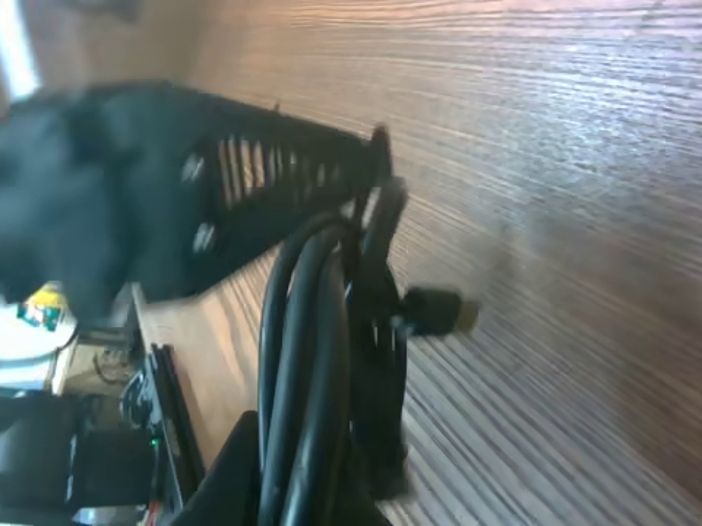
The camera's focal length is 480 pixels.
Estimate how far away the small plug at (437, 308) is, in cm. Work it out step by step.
Actual span ≈ 1.3 cm
Opposite edges: (435, 334), (439, 289)
Span in pixels = √((439 − 435)² + (334 − 289)²) = 45 px
Distance = focal length × actual span / span in pixels = 480 × 1.3 / 45 = 13.9 cm
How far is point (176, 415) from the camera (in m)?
0.427
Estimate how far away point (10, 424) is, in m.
0.334
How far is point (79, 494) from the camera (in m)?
0.340
